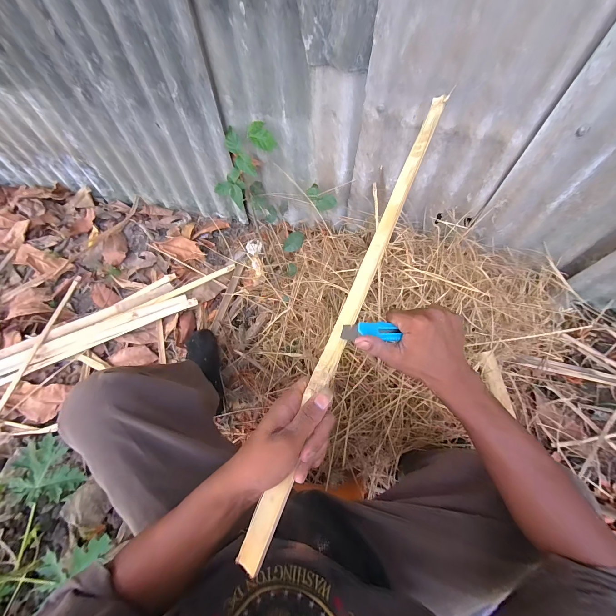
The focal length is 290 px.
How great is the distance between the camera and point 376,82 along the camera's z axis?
1.956 ft

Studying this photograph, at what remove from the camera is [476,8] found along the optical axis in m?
0.476

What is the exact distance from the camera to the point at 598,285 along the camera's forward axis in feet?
2.647

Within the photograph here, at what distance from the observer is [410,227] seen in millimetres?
793

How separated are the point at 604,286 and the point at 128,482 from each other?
118.7 centimetres

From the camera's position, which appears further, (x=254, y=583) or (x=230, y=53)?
(x=230, y=53)

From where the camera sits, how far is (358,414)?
0.690 m

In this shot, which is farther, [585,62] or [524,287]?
[524,287]

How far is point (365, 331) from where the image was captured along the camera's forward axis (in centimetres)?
32.2

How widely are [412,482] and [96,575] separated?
1.494ft

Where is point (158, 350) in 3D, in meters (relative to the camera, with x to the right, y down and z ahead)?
(-0.455, 0.129, 0.875)

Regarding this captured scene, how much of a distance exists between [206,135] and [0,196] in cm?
104.9

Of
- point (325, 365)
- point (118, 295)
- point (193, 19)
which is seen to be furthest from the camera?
point (118, 295)

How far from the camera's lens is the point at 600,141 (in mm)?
562

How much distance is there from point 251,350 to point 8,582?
0.651m

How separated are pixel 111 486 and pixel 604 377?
1.143 metres

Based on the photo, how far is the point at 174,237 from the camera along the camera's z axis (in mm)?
1009

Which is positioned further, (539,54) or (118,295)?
(118,295)

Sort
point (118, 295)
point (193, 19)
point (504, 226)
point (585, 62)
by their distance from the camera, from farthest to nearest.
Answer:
point (118, 295) > point (504, 226) > point (193, 19) > point (585, 62)

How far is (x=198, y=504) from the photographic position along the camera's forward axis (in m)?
0.281

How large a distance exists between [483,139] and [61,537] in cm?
128.0

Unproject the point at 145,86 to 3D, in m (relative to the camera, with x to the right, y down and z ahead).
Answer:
(-0.396, -0.538, 0.700)

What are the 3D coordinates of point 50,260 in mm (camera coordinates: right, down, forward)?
(-928, -171, 1036)
